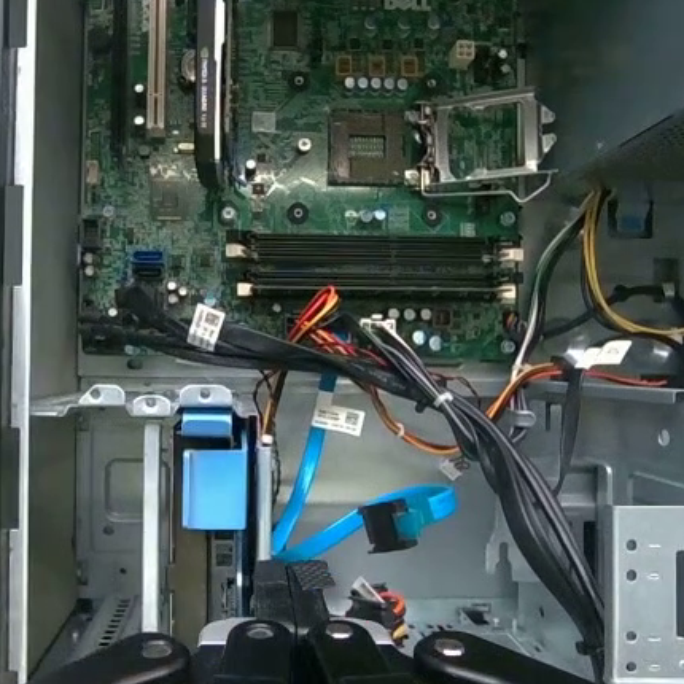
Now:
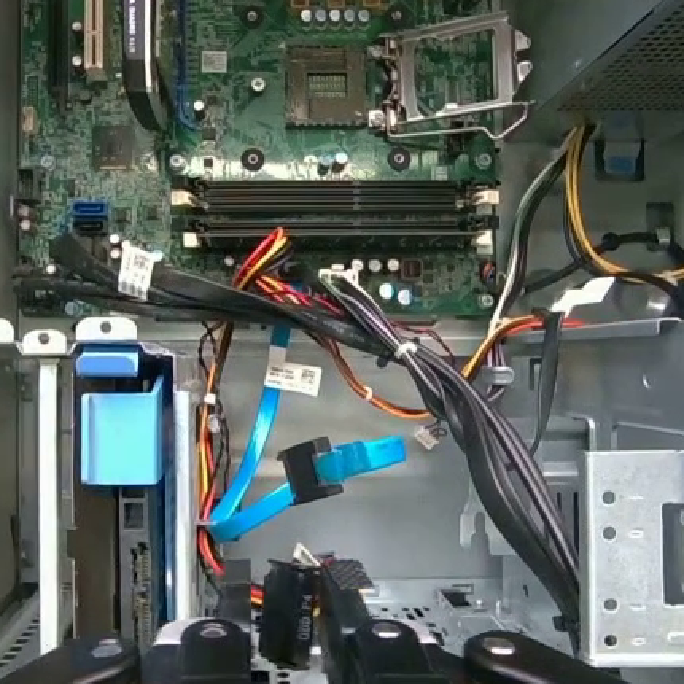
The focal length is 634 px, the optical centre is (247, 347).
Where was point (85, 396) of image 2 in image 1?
[185, 453]
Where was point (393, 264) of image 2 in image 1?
[426, 313]
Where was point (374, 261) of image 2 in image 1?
[409, 310]
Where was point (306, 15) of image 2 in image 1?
[349, 82]
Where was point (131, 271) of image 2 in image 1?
[201, 326]
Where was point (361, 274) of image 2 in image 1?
[398, 322]
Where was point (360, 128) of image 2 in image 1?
[396, 186]
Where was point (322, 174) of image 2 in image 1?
[361, 228]
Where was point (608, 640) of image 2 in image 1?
[629, 666]
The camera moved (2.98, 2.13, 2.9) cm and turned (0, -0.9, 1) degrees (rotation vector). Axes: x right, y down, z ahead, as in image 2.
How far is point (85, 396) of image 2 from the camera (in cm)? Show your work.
Same point in image 1: (185, 453)
Lens distortion: small
Without the rotation = (185, 453) rotated by (0, 0.9, -1) degrees = (197, 454)
Parallax in x = 197 - 85 = 112 px
Pixels from centre = 197 - 247 = -50 px
Depth = (focal length × move right - pixels from centre × move ahead) / parallax = (634 × 2.98 - (-50) × 2.9) / 112 = (1889.32 - (-145)) / 112 = 2034.32 / 112 = 18.2 cm
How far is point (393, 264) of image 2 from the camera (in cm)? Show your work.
Same point in image 1: (426, 313)
Lens distortion: small
Without the rotation = (426, 313) rotated by (0, 0.9, -1) degrees = (436, 310)
Parallax in y = 310 - 264 = 46 px
Pixels from centre = 310 - 347 = -37 px
Depth = (focal length × move down - pixels from centre × move ahead) / parallax = (634 × 2.13 - (-37) × 2.9) / 46 = (1350.42 - (-107.3)) / 46 = 1457.72 / 46 = 31.7 cm
